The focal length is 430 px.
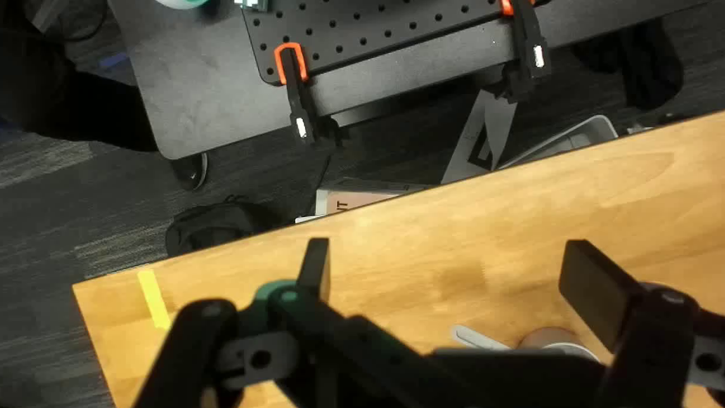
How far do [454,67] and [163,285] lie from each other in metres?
0.47

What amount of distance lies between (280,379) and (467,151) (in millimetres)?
1117

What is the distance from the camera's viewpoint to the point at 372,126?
124.2cm

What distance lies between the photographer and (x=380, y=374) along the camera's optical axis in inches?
3.19

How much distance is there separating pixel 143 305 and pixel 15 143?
1.26 metres

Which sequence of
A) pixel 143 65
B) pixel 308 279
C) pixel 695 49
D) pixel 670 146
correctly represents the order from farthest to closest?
pixel 695 49, pixel 143 65, pixel 670 146, pixel 308 279

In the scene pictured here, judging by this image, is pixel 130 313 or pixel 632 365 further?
pixel 130 313

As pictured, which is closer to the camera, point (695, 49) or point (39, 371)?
point (695, 49)

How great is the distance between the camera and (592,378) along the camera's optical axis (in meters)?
0.09

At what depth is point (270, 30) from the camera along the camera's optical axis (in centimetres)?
52.4

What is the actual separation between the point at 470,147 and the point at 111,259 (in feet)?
3.94

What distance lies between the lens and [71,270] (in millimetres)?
1470

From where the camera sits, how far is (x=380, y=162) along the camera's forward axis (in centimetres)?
124.9

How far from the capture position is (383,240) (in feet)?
1.74

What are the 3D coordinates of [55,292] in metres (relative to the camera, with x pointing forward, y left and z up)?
(1.492, 1.054, -0.304)

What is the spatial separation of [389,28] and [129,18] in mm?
349

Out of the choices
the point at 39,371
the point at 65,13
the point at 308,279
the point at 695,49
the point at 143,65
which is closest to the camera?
the point at 308,279

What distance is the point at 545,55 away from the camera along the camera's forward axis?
18.74 inches

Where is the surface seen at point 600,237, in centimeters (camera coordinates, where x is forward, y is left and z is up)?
(49.2, -27.1, -3.8)

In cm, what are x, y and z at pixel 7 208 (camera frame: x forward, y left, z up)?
(148.2, 120.8, -1.5)

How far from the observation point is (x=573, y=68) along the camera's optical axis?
113.8cm

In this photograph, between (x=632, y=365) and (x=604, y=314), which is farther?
(x=604, y=314)

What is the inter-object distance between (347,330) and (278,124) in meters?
0.50
